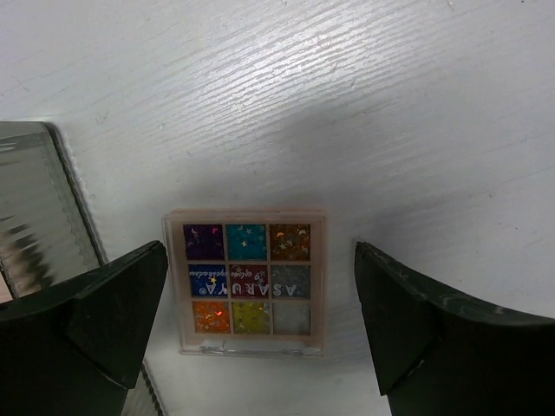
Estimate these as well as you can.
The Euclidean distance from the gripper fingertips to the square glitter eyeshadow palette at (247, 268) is 12 mm.
